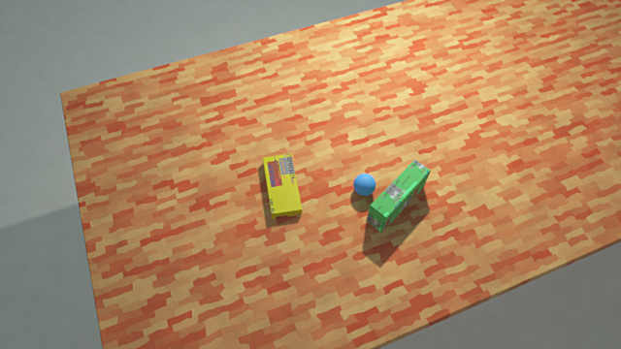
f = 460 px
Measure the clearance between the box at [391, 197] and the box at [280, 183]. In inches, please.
4.7

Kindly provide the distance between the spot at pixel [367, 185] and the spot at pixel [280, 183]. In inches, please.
6.5

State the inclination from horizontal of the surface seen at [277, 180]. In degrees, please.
0

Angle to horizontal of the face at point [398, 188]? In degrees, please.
0

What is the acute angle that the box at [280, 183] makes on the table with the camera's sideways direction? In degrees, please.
80

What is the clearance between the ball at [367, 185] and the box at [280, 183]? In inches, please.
4.1

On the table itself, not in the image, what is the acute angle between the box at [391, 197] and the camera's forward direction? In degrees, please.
41

